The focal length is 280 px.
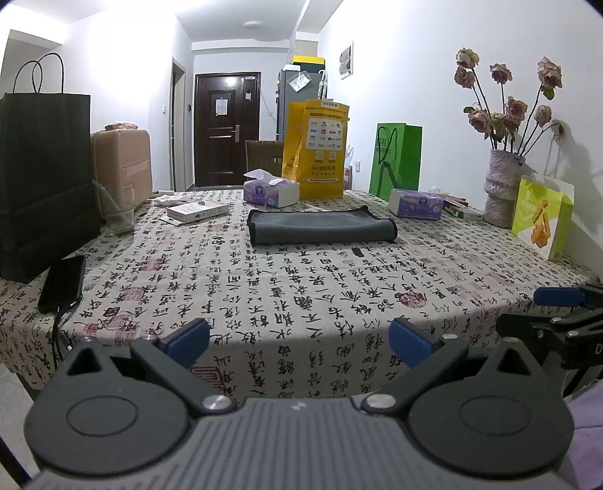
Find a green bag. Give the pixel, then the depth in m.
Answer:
(395,158), 0.852 m

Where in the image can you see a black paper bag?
(41, 181)

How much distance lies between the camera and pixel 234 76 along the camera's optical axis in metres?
4.25

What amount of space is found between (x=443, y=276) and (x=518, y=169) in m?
0.55

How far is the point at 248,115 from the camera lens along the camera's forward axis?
453.3 cm

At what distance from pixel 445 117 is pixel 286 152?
2.719ft

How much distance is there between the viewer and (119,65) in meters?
2.12

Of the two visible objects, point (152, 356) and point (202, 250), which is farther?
point (202, 250)

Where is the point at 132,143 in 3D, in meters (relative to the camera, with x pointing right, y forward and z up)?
(-0.454, 0.623, 0.294)

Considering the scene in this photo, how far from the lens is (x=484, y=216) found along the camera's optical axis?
0.78m

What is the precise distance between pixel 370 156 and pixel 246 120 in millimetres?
3376

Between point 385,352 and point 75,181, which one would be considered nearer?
point 385,352

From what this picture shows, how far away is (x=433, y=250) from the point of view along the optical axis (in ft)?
1.72

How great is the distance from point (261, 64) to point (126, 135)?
4.76m

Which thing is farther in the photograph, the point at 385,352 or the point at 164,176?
the point at 164,176

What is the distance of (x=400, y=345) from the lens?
4.82 inches

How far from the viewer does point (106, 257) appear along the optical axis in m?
0.43

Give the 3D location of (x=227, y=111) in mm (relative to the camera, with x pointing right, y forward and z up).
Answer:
(-1301, 4465, 2495)

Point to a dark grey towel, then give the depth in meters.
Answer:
(320, 227), 0.529 meters

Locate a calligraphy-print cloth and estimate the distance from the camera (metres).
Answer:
(301,287), 0.380 metres

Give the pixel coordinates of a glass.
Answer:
(117, 215)

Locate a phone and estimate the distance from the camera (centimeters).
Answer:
(62, 283), 31.5 centimeters

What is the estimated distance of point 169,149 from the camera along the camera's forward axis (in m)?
3.32
